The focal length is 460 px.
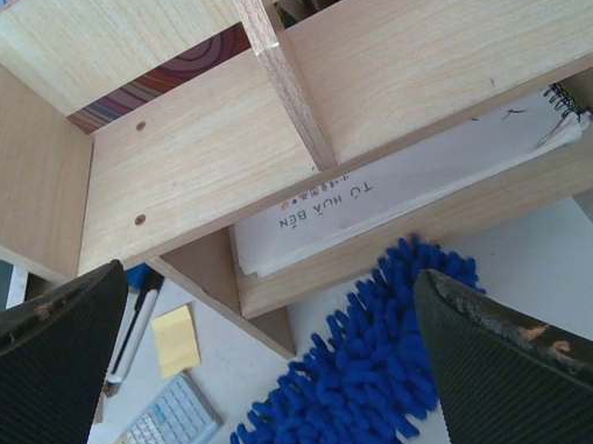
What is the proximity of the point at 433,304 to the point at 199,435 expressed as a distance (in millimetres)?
403

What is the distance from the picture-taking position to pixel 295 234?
391 mm

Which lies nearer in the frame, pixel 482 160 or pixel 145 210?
pixel 145 210

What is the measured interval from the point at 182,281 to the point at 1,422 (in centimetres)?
24.6

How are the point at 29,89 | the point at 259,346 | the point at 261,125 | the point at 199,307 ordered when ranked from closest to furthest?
the point at 261,125, the point at 29,89, the point at 259,346, the point at 199,307

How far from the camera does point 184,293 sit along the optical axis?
0.582 m

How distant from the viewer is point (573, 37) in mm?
247

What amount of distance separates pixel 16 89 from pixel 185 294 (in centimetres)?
33.0

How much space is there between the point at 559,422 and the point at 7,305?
0.284 metres

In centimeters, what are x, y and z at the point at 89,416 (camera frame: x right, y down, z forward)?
(-5.5, 5.2, 11.9)

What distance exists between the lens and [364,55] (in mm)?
301

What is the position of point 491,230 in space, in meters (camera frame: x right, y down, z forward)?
(0.196, 0.008, 0.474)

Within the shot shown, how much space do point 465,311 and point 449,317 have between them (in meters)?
0.011

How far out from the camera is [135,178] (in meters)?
0.328

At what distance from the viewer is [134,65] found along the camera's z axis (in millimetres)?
334

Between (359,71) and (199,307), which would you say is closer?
(359,71)

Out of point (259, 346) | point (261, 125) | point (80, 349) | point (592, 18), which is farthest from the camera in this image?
point (259, 346)

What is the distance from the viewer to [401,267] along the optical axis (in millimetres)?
348

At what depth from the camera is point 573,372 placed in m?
0.074

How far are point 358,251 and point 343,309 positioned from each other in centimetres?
13.4

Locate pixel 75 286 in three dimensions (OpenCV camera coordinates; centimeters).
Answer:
(-5.8, 1.7, 11.7)

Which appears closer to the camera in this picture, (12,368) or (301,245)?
(12,368)

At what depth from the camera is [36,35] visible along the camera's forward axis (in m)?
0.299
